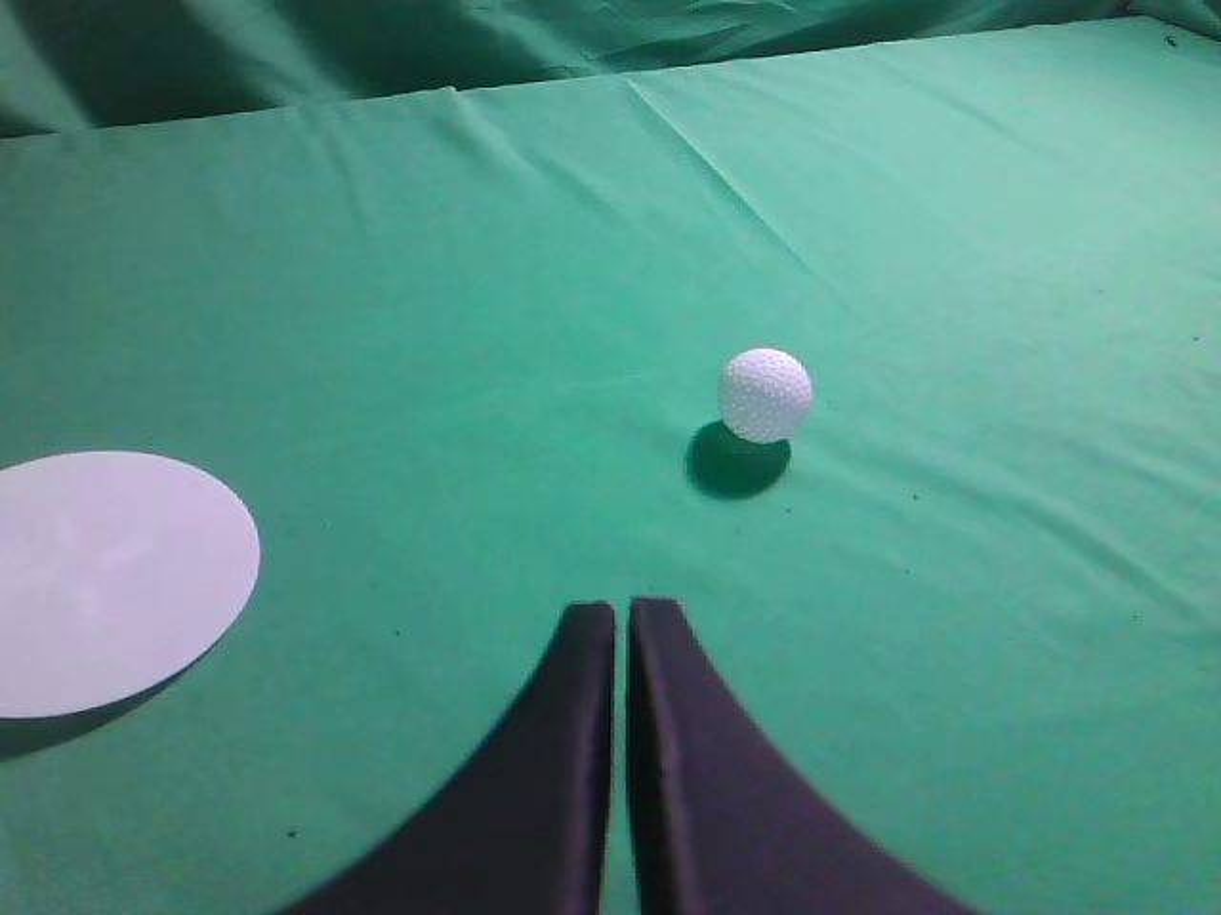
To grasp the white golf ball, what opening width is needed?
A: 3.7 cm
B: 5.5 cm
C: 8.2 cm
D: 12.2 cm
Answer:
A
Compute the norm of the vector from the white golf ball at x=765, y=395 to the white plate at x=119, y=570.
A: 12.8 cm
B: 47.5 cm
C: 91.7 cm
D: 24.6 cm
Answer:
D
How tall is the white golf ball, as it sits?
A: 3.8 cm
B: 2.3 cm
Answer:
A
